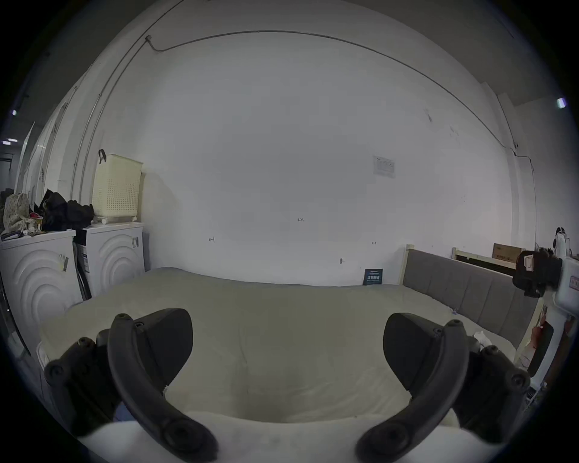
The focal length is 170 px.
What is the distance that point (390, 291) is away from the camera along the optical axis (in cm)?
107.2

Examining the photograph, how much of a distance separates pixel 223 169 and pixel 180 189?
0.392m

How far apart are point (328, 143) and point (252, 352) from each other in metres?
1.380

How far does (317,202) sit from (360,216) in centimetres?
35.9

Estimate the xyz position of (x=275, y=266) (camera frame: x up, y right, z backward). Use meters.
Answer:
(-0.253, -0.108, -1.232)

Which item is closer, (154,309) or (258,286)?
(154,309)

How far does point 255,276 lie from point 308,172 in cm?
85.8

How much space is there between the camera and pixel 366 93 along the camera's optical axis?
45.96 inches

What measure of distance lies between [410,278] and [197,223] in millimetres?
1718

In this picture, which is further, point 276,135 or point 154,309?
point 276,135

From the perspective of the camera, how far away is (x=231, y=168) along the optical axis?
1.165 m

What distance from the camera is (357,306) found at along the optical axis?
2.852ft

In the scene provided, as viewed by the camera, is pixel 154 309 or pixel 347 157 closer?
pixel 154 309

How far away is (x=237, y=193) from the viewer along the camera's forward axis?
1.183 metres

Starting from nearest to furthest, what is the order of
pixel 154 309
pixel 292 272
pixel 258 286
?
pixel 154 309, pixel 258 286, pixel 292 272

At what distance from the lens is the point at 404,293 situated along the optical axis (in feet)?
3.321

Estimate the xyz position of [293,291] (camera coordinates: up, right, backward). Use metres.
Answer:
(-0.386, 0.021, -1.061)

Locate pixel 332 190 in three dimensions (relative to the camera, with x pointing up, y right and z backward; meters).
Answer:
(0.313, 0.313, -1.222)

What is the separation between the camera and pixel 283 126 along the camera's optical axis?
1161mm

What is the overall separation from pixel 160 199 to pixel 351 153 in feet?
5.242

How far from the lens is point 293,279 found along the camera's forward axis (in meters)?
1.247

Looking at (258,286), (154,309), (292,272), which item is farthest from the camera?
(292,272)

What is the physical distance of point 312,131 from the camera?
3.863 feet
